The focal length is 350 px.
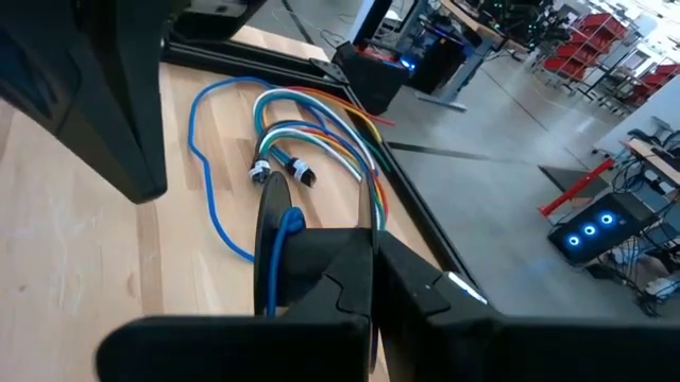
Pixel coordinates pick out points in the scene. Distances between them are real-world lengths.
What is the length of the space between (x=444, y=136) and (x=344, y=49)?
1197 mm

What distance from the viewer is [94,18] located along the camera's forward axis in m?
0.114

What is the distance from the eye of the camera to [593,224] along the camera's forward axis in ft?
7.160

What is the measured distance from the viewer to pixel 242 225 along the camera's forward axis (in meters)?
0.326

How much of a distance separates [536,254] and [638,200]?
78.5 cm

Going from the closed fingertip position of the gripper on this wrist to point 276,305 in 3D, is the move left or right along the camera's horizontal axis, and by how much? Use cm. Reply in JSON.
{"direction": "left", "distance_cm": 3.0}

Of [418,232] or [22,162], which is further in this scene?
[418,232]

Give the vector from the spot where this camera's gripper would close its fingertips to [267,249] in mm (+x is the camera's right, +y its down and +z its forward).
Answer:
(-34, 2, 4)

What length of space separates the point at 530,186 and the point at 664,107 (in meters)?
2.616

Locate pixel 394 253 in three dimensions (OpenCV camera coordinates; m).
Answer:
(0.014, 0.016, 0.084)

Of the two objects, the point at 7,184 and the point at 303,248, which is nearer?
the point at 303,248

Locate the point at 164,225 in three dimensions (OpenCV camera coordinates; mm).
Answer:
(-148, 32, 289)

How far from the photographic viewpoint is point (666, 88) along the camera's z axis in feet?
13.119

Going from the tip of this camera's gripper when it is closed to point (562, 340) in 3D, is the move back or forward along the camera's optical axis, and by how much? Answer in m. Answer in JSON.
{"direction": "back", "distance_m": 0.076}

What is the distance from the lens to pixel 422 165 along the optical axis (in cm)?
228.4

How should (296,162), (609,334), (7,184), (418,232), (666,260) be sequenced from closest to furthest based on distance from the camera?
1. (609,334)
2. (7,184)
3. (296,162)
4. (418,232)
5. (666,260)

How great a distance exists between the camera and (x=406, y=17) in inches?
133.12

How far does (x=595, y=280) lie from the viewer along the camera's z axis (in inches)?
91.04

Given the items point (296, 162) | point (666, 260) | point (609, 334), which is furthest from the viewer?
point (666, 260)

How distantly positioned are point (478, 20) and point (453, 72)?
553 mm

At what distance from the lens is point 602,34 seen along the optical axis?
15.903 ft

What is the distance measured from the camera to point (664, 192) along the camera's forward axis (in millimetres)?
2305

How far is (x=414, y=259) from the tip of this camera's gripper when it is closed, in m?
0.029

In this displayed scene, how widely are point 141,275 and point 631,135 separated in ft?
18.255

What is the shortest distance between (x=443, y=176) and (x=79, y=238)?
7.418 ft

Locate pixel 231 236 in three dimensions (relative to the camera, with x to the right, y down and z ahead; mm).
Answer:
(-98, 44, 312)

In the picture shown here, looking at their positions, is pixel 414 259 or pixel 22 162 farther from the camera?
pixel 22 162
